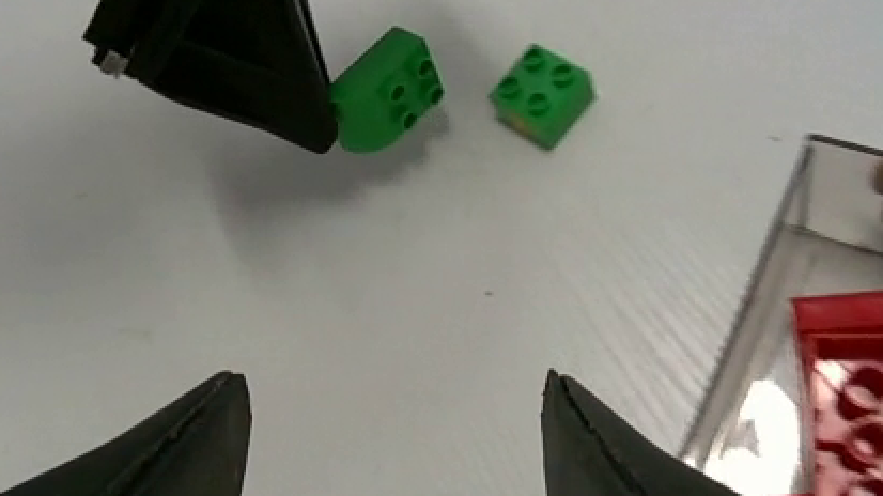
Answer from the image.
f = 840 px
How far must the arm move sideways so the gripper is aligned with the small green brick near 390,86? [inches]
0.4 in left

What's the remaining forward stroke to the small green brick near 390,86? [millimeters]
~195 mm

